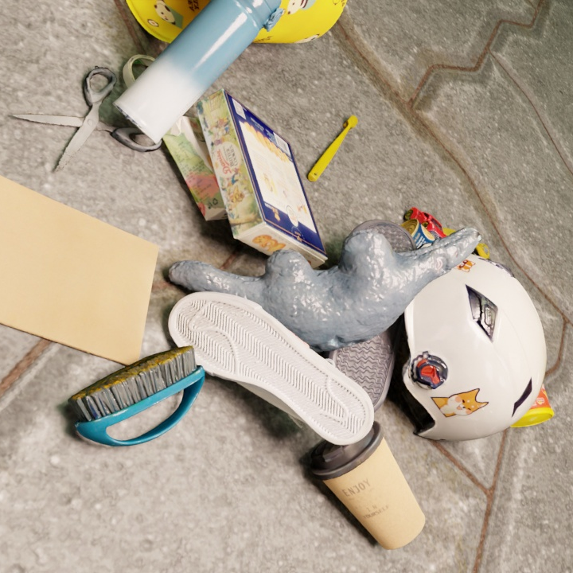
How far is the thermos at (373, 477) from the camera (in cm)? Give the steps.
Opposite edges: (342, 445), (393, 549)
Real size across the view ≈ 13.0 cm
Apparent size = √((393 - 342)² + (549 - 445)²) = 116 px
Focal length ≈ 730 px
Distance = focal length · real size / apparent size = 730 · 13.0 / 116 = 81.8 cm
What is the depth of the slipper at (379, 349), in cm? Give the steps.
Opposite edges: (392, 222), (355, 381)
Real size across the view ≈ 21.1 cm
Apparent size = √((392 - 355)² + (381 - 222)²) = 163 px
Distance = focal length · real size / apparent size = 730 · 21.1 / 163 = 94.5 cm
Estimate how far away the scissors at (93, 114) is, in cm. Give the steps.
Opposite edges: (16, 118), (105, 67)
Real size across the view ≈ 11.5 cm
Apparent size = √((105 - 16)² + (118 - 67)²) = 103 px
Distance = focal length · real size / apparent size = 730 · 11.5 / 103 = 81.5 cm
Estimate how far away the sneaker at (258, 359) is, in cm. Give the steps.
Opposite edges: (172, 307), (374, 422)
Real size across the view ≈ 24.7 cm
Apparent size = √((374 - 172)² + (422 - 307)²) = 232 px
Distance = focal length · real size / apparent size = 730 · 24.7 / 232 = 77.7 cm
